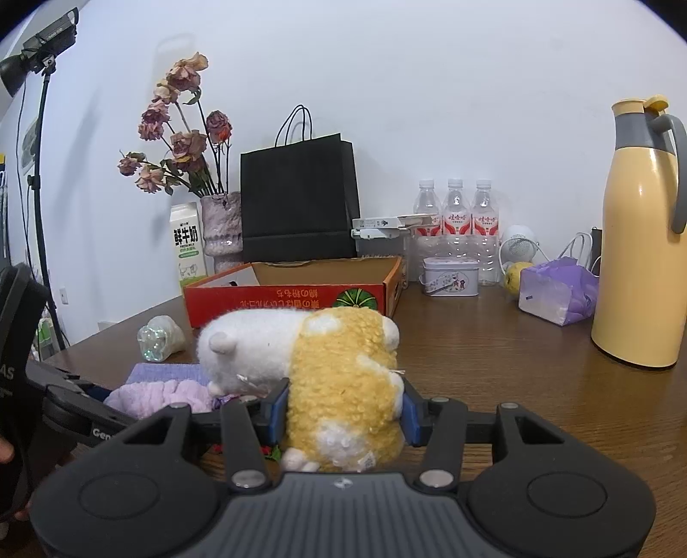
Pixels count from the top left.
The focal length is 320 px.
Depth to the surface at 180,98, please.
It's roughly 734mm from the lens.
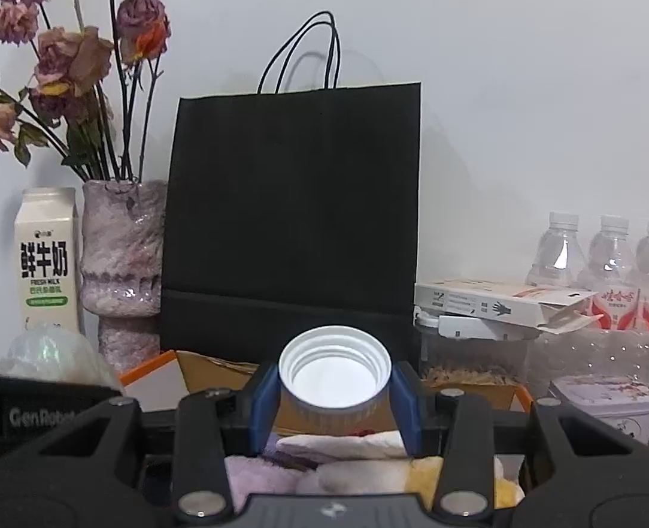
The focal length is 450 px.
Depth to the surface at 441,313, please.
It's roughly 383mm from the lens.
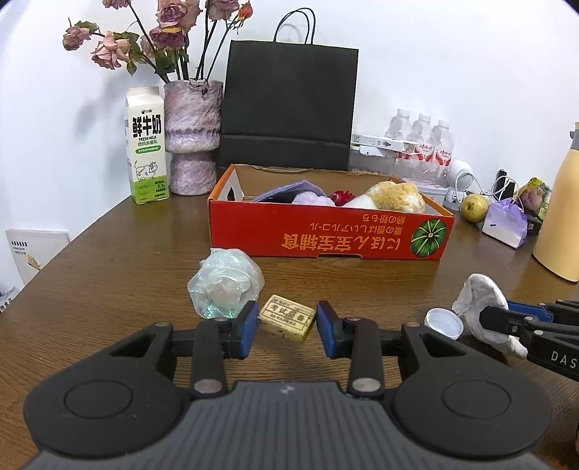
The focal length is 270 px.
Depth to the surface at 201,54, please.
It's roughly 496mm from the lens.
